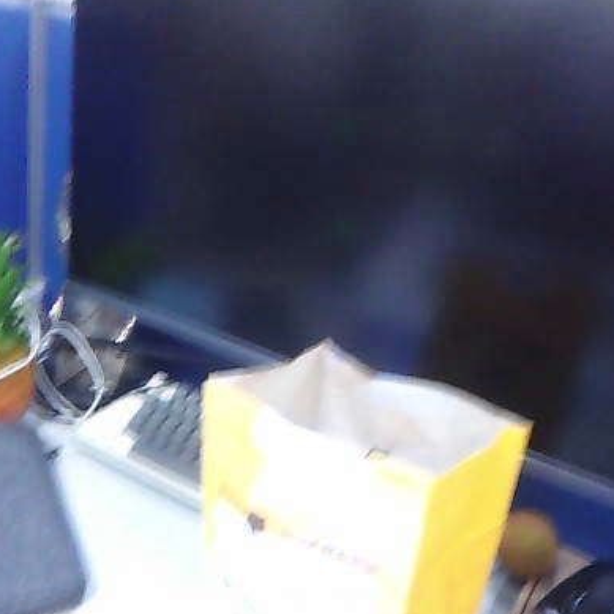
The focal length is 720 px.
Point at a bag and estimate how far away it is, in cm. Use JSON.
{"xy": [359, 488], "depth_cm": 36.1}
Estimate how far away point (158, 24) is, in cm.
63.9
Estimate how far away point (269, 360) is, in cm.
68.0
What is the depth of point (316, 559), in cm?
39.4
